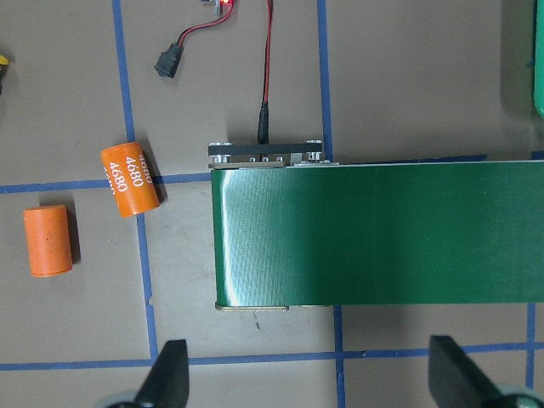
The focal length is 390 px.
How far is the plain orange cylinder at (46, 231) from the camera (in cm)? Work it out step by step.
Physical size ~ 8.3 cm
Edges: (43, 206), (52, 275)
Apparent size = sqrt((52 - 43)**2 + (275 - 206)**2) = 70 px
Depth = focal length * physical size / apparent size = 390 * 8.3 / 70 = 46.2 cm
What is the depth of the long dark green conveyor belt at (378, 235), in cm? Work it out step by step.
Physical size ~ 14.6 cm
Edges: (377, 164), (380, 303)
Apparent size = sqrt((380 - 377)**2 + (303 - 164)**2) = 139 px
Depth = focal length * physical size / apparent size = 390 * 14.6 / 139 = 41.0 cm
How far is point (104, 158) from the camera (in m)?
0.447
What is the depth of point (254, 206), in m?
0.413
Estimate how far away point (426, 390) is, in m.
0.508
